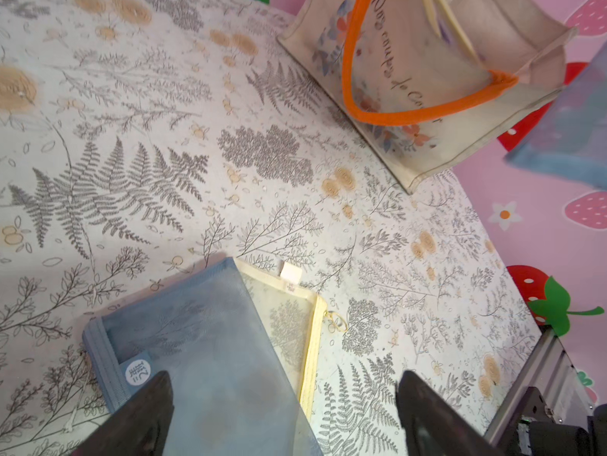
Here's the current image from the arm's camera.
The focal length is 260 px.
Q1. So is the orange handle left of the fingers, or right of them?
A1. right

Q2. If the hand keeps moving straight where it points, how far until the fingertips are level with the small round label, in centimeters? Just the number.
A2. 5.8

Q3. quick check: the small round label left or right of the tool tip
A3. left

